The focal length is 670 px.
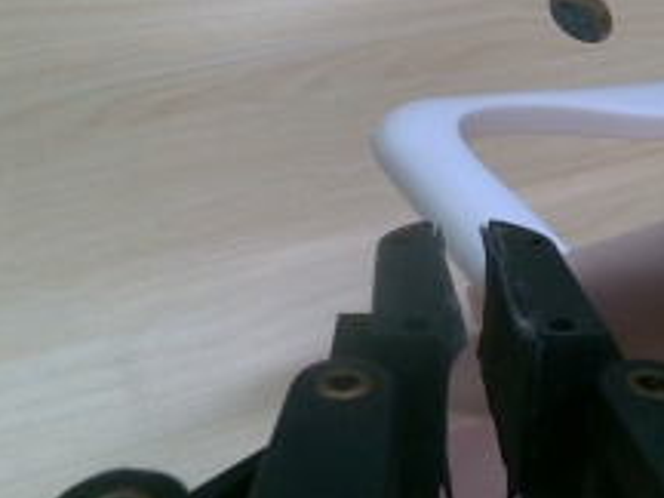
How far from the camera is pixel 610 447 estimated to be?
0.067 m

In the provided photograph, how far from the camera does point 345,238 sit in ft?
1.148

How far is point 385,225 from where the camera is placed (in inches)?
14.03

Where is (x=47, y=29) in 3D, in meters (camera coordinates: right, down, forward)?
(-0.145, -0.114, 0.356)

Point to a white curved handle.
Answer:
(650,106)

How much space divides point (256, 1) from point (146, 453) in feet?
0.822

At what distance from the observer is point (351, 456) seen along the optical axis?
6.3cm

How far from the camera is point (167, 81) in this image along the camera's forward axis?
1.179ft

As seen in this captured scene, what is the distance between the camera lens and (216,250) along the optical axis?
33.4cm

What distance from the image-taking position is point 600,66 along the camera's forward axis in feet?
1.400

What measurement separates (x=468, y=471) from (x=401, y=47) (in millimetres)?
243

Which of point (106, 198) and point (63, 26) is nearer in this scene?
point (106, 198)

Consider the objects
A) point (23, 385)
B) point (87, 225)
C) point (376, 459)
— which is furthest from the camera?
point (87, 225)

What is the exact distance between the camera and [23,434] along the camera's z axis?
0.292 metres

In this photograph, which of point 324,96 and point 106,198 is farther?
point 324,96

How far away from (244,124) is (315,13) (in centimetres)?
8.7

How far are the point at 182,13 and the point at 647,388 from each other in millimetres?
357

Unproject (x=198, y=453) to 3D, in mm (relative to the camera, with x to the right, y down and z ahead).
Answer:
(-58, 90, 302)
